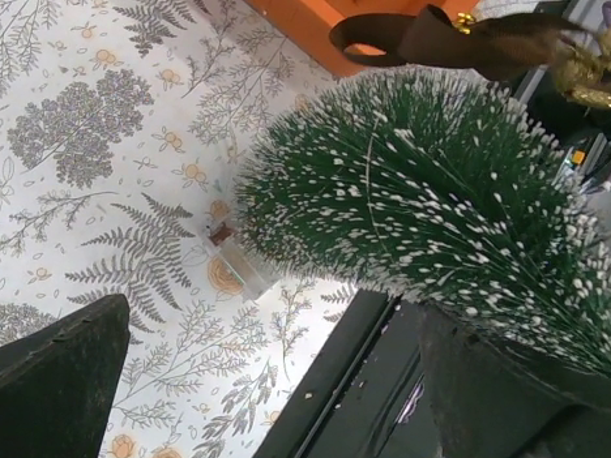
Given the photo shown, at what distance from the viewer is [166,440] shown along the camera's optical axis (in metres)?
0.422

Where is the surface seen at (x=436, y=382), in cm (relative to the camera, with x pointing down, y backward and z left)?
(4.0, -13.1, -3.4)

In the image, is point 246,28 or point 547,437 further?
point 246,28

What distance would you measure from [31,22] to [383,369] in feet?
1.497

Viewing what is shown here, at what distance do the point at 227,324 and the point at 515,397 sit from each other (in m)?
0.385

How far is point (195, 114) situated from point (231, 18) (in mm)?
108

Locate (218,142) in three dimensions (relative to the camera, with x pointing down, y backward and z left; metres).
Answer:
(-0.081, -0.480, 0.082)

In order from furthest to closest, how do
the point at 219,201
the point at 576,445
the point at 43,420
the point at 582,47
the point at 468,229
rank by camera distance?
the point at 219,201 > the point at 582,47 > the point at 468,229 > the point at 43,420 > the point at 576,445

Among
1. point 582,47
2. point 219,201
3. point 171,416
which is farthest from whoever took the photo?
point 219,201

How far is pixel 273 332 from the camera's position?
1.536 feet

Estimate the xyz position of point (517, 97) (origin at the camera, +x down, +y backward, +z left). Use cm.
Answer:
(-15.5, -61.5, -24.9)

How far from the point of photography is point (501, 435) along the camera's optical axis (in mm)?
94

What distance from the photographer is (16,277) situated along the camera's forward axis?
403mm

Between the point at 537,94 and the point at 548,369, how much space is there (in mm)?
599

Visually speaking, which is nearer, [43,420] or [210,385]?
[43,420]

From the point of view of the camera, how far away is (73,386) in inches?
4.14

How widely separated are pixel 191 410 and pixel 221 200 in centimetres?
18.9

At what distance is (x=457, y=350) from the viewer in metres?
0.117

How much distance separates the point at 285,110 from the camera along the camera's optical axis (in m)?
0.508

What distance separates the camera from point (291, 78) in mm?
516

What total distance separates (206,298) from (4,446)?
1.240ft

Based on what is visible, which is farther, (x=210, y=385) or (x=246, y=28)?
(x=246, y=28)

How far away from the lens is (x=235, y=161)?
0.483m
